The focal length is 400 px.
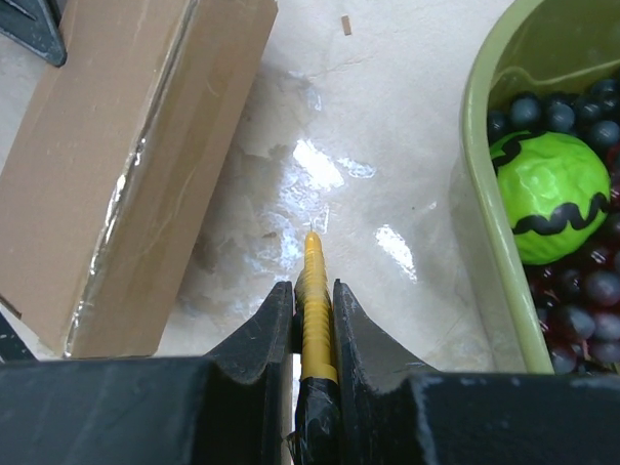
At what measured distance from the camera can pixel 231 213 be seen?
35.4 centimetres

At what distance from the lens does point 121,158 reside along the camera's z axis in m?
0.23

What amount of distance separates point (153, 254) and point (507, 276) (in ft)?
0.66

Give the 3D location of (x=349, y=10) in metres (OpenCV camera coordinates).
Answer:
(0.035, -0.195, 0.356)

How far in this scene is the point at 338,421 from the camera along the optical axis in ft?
0.28

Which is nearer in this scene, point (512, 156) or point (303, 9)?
point (512, 156)

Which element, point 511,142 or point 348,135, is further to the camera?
point 348,135

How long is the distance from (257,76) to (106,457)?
0.37 m

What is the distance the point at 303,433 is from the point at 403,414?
0.179 feet

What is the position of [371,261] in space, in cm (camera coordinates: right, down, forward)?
(5.0, 2.4, 33.0)

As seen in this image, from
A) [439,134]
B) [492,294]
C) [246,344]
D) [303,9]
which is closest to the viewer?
[246,344]

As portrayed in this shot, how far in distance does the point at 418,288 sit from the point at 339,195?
0.329 ft

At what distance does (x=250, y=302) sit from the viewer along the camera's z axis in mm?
343

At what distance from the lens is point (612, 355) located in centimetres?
22.7

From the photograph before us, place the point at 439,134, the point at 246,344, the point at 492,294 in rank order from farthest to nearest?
the point at 439,134
the point at 492,294
the point at 246,344

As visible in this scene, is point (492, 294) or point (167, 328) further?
point (167, 328)

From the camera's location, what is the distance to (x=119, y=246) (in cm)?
22.8

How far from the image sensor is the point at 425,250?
0.32 m

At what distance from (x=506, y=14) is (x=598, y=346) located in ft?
0.61

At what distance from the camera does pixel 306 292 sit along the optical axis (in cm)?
13.5

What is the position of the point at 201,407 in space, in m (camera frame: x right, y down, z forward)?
(-0.011, 0.017, 0.039)

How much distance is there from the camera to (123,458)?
0.098 ft

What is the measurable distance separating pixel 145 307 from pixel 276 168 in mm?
159
